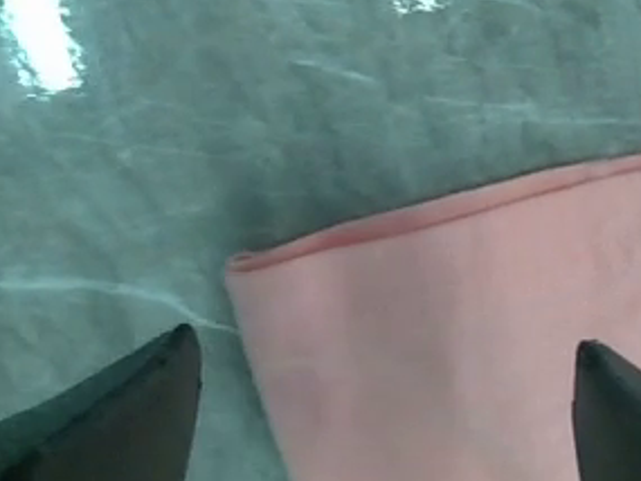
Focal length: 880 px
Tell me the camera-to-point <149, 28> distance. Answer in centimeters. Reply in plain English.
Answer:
Point <149, 28> is at a depth of 20.5 centimeters.
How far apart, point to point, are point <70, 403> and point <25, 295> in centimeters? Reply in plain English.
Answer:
The distance of point <70, 403> from point <25, 295> is about 11.7 centimeters.
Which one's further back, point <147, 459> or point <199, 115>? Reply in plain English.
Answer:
Looking at point <147, 459> and point <199, 115>, the one further back is point <199, 115>.
